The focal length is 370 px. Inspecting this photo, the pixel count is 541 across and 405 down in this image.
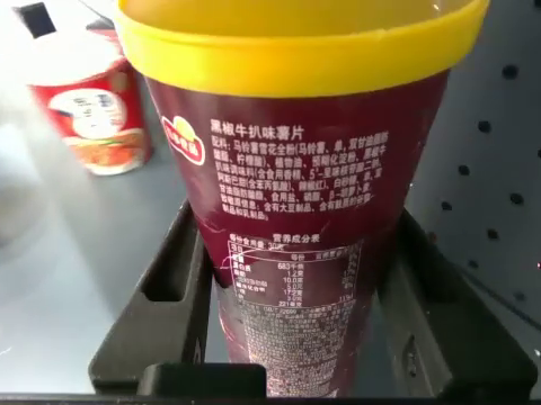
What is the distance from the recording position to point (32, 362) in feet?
0.866

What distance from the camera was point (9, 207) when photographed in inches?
14.56

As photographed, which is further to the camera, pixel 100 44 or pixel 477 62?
pixel 100 44

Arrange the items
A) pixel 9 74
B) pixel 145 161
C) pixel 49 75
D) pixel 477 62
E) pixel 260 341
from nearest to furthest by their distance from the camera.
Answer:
pixel 260 341 < pixel 477 62 < pixel 49 75 < pixel 145 161 < pixel 9 74

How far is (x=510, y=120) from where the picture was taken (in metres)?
0.172

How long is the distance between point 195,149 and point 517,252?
0.676 feet

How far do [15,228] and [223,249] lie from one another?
352 millimetres

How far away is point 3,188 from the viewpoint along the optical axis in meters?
0.387

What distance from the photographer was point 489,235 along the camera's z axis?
213 millimetres

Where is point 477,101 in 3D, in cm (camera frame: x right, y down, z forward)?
(9.8, -4.8, 17.9)

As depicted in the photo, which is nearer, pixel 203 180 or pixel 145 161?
pixel 203 180

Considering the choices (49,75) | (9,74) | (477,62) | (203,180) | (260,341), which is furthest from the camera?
(9,74)

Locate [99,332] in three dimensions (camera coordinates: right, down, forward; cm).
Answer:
(-12.9, 9.8, 27.8)

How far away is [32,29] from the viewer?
0.416m

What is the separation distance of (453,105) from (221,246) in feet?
0.513

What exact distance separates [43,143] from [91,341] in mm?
269

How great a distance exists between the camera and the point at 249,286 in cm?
9.0

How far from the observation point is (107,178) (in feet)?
1.250

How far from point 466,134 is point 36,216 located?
373 mm

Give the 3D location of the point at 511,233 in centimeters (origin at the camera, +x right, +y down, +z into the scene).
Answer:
(12.9, 1.7, 20.3)

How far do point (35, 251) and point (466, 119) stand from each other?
35.3 cm

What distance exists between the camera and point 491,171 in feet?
0.634

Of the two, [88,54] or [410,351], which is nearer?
[410,351]
